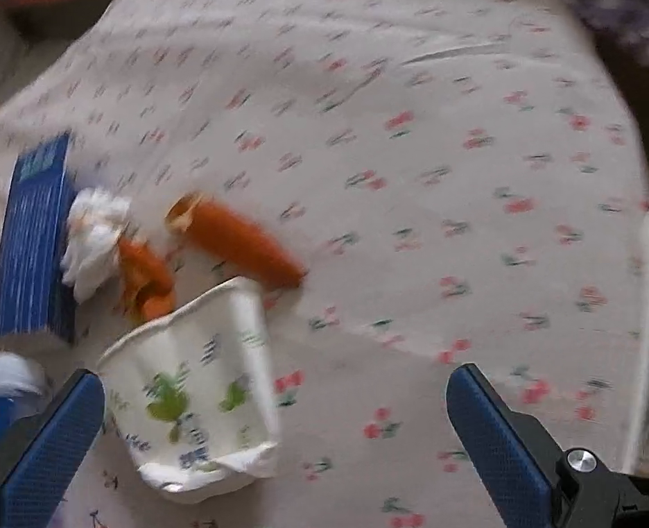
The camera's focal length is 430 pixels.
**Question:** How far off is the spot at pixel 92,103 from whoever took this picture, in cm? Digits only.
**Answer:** 31.1

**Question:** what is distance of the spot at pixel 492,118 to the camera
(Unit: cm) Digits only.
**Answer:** 21.8

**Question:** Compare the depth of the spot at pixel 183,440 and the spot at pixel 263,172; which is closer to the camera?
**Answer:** spot at pixel 183,440

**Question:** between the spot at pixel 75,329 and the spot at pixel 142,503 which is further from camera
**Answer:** spot at pixel 75,329

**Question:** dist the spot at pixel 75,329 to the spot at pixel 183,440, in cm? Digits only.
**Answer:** 11.4

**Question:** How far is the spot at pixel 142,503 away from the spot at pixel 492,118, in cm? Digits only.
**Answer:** 27.3

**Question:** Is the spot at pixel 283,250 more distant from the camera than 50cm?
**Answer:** no

